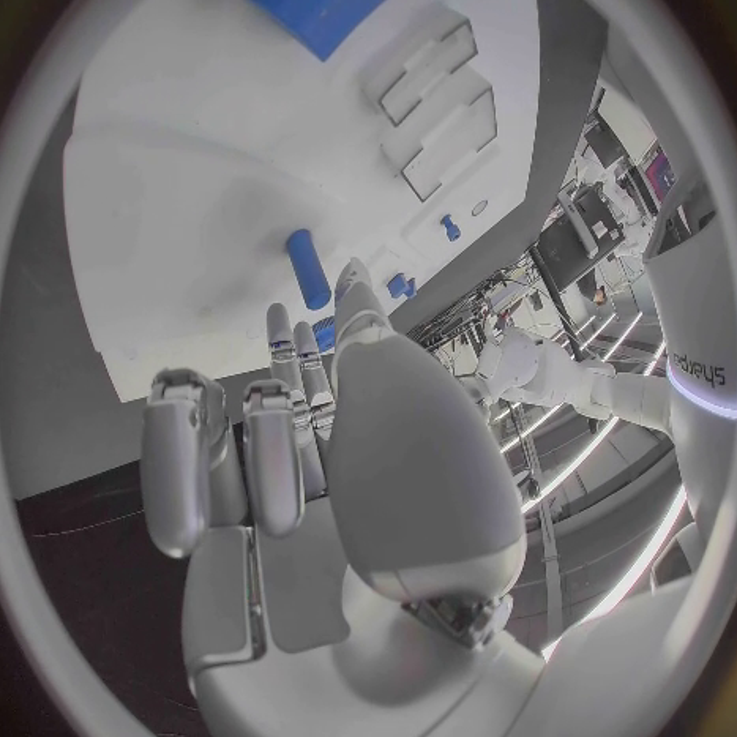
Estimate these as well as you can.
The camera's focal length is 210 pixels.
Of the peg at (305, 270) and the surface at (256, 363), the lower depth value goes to the peg at (305, 270).
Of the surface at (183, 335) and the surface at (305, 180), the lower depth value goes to the surface at (305, 180).
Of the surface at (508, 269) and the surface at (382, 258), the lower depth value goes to the surface at (382, 258).
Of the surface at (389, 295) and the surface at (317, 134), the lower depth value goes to the surface at (317, 134).
